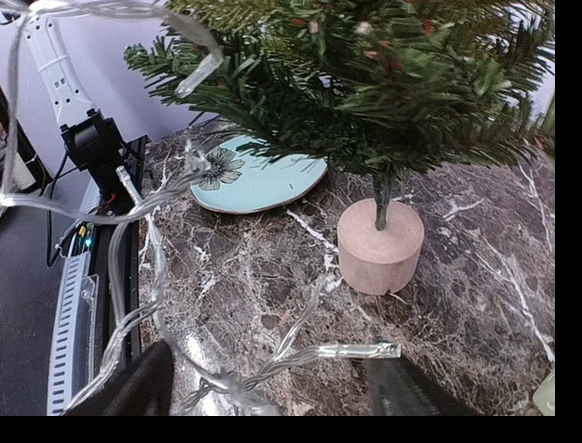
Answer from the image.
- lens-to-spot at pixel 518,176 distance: 12.0 inches.
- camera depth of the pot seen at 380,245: 8.9 inches.
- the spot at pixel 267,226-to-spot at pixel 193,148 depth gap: 7.7 inches.
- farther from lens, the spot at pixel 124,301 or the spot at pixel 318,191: The spot at pixel 318,191.
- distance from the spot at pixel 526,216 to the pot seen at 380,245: 8.5 inches.
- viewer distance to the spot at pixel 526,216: 10.1 inches.
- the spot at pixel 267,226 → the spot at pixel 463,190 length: 9.7 inches.
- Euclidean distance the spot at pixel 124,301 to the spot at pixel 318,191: 10.5 inches.
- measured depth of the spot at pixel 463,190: 12.3 inches.
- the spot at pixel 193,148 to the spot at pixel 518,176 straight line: 21.1 inches.
